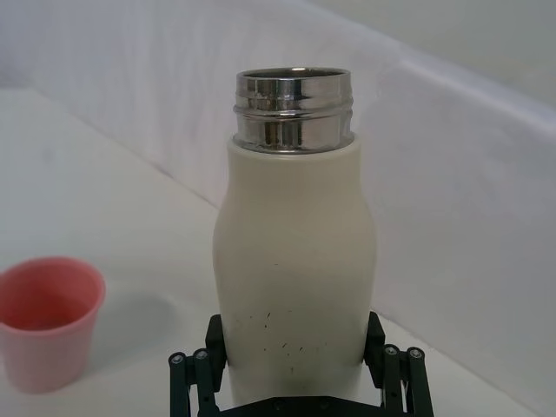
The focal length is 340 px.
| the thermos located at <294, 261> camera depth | 4 inches |
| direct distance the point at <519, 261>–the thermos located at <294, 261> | 13 inches |
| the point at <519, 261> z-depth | 14 inches |
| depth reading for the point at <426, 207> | 15 inches |
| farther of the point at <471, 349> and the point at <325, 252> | the point at <471, 349> |
